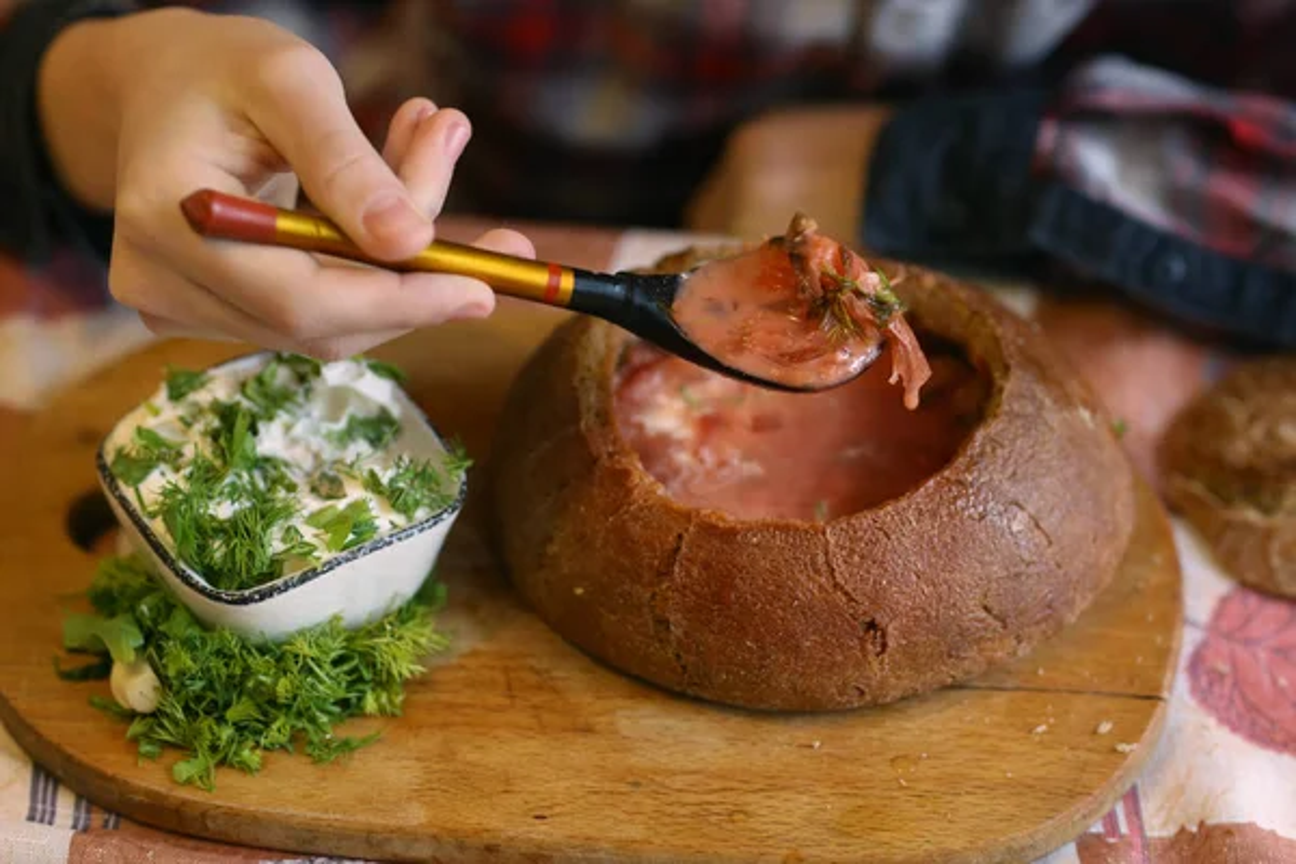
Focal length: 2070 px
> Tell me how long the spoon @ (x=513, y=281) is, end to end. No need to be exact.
0.18 m
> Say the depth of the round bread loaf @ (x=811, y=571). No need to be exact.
0.58 m
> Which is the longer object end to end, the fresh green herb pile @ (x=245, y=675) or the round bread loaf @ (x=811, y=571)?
The round bread loaf
